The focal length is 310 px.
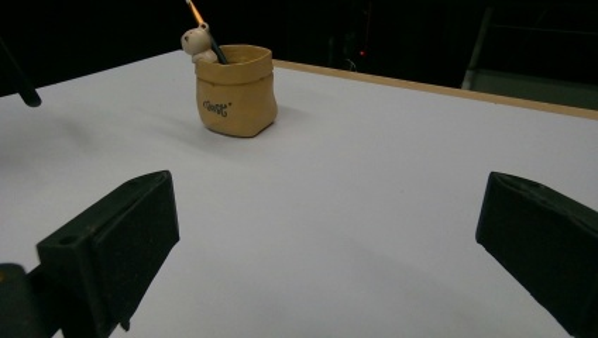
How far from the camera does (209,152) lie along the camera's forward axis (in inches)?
11.57

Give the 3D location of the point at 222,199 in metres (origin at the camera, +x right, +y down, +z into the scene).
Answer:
(-0.058, 0.023, 0.234)

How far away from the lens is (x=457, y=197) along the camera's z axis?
0.735ft

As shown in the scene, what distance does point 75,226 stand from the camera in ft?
0.201

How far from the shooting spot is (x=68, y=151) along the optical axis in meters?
0.308

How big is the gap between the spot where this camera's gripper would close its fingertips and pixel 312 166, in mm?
154

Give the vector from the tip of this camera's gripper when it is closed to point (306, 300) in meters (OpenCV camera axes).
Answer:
(-0.004, 0.063, 0.049)

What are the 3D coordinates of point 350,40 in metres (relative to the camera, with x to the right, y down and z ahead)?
(0.329, -0.813, 1.929)

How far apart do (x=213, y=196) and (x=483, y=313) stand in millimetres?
187

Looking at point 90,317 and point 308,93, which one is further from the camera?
point 308,93

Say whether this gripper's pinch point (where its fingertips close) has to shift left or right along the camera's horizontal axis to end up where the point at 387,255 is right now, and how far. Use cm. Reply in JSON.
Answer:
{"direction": "right", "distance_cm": 4.4}

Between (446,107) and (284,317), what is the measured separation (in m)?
0.311

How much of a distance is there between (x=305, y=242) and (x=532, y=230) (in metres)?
0.138

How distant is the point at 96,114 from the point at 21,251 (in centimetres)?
23.2

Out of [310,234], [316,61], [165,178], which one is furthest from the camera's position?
[316,61]

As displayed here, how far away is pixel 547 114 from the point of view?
1.088 feet

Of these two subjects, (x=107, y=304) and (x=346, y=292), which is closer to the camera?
(x=107, y=304)

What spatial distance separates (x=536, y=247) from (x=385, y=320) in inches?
3.94

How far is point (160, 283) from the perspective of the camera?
0.174m

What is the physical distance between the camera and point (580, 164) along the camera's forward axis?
0.255 meters

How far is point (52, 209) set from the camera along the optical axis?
0.233 metres

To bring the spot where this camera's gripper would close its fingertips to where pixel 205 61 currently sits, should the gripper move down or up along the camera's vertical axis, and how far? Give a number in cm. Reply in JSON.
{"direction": "up", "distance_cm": 10.7}

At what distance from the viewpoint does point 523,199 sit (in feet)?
0.240

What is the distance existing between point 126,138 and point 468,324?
1.113 ft

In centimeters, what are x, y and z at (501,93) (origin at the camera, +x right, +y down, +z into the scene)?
(97.8, -36.3, 146.5)

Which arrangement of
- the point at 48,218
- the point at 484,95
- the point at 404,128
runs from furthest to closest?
the point at 484,95 → the point at 404,128 → the point at 48,218
